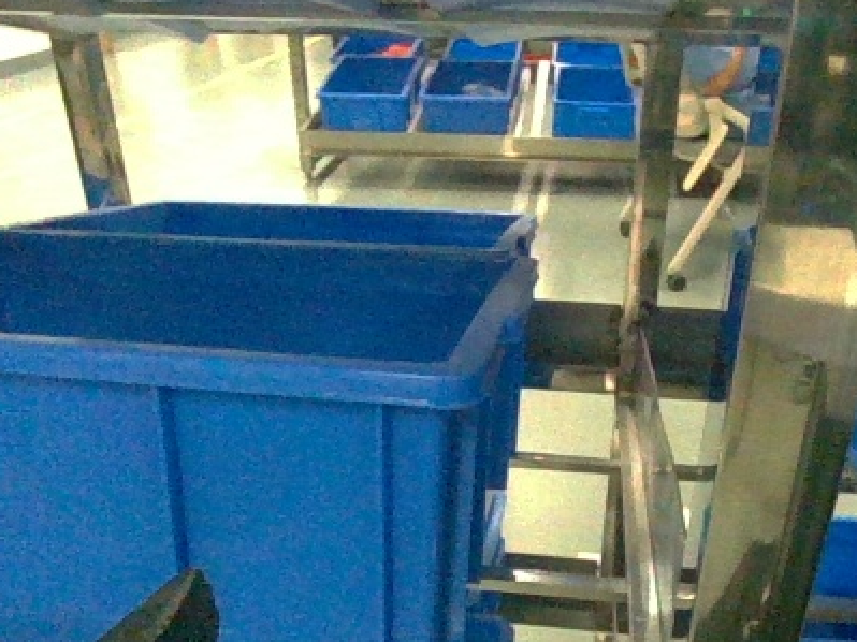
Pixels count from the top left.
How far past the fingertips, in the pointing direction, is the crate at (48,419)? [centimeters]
Around 26.5 centimeters to go.
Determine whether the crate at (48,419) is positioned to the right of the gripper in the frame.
No
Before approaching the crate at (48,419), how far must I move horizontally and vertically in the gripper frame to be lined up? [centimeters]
It's 21.3 centimeters left and 13.6 centimeters down.
